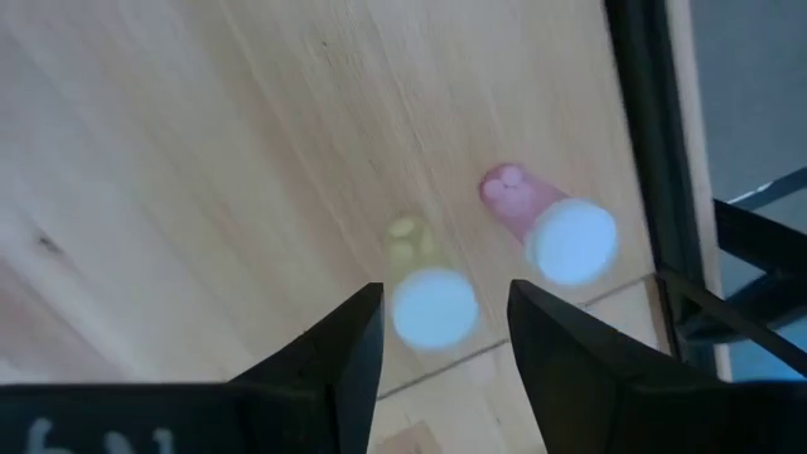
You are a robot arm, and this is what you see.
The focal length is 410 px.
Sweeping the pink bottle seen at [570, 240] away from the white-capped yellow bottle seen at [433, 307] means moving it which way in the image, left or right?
Right

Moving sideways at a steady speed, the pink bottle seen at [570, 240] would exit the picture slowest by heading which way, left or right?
Left

